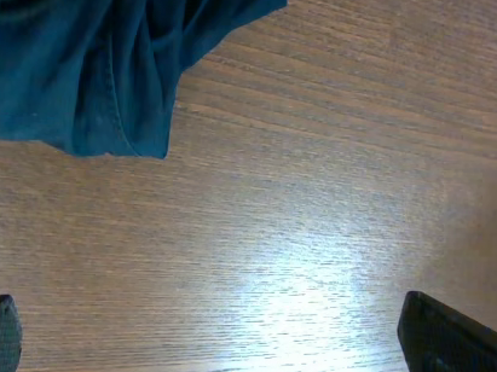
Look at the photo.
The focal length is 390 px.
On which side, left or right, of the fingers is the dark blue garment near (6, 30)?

left

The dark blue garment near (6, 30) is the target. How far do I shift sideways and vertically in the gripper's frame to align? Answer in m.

left 0.062 / up 0.060

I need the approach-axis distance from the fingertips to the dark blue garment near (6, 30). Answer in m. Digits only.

0.054

